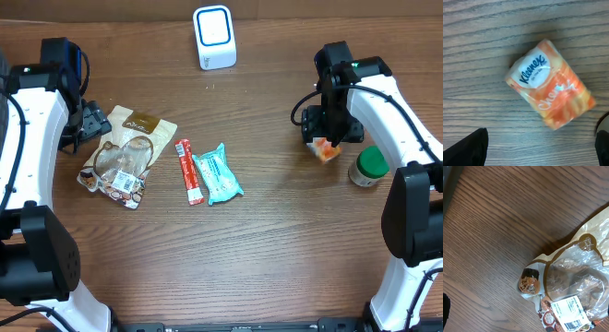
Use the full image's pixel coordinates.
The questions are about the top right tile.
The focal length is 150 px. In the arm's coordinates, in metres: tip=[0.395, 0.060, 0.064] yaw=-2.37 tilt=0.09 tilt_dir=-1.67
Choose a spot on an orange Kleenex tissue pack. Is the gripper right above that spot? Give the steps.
Orange Kleenex tissue pack: at (551, 85)
Where the gripper would land: (539, 104)
Offset right in the picture ≈ 0.010 m
Offset up in the picture ≈ 0.019 m
Picture right, in the arm's axes = (cos(yaw), sin(yaw)) = (cos(-2.37), sin(-2.37)) = (-0.717, -0.697)
Picture up, in the arm's axes = (-sin(yaw), cos(yaw)) = (0.697, -0.717)
Move = offset right × picture right + offset up × picture up = 0.010 × (-0.717, -0.697) + 0.019 × (0.697, -0.717) = (0.006, -0.021) m
New position = tip + move = (0.395, 0.060) + (0.006, -0.021) = (0.401, 0.039) m
Length of the move = √(0.006² + (-0.021)²) = 0.022 m
Lined up (within 0.02 m)? 0.022 ≥ 0.02, so no
